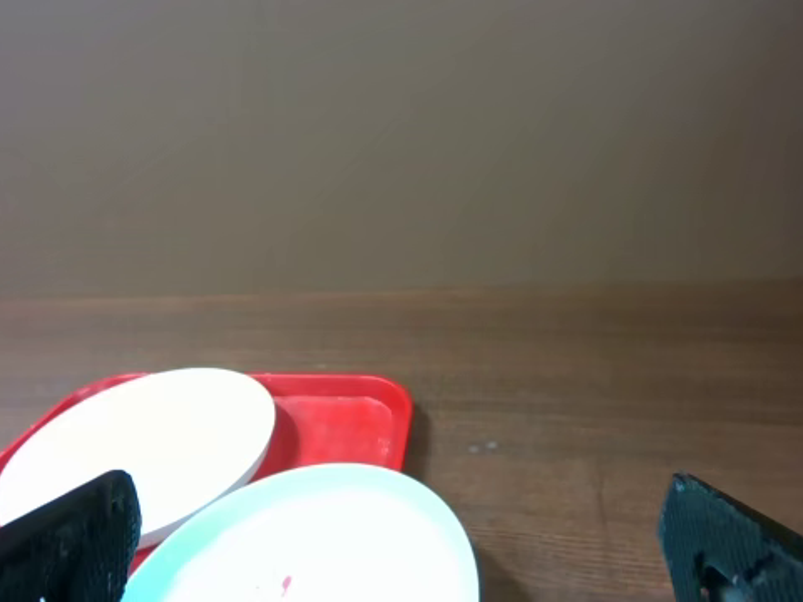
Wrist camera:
Is the white plate at (138, 450) left or right of the robot hand? Left.
how far ahead along the gripper direction is the white plate at (138, 450) 237 millimeters.
